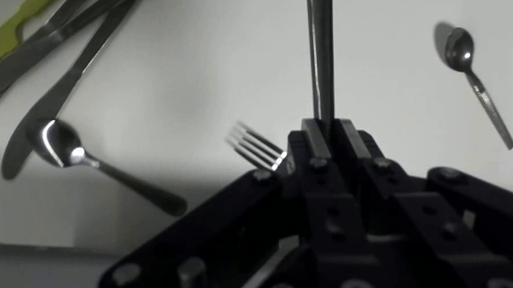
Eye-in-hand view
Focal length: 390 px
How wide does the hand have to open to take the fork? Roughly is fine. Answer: Best guess: 1 inch.
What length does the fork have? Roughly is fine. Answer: Somewhere around 2 inches.
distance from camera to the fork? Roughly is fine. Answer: About 13 inches.
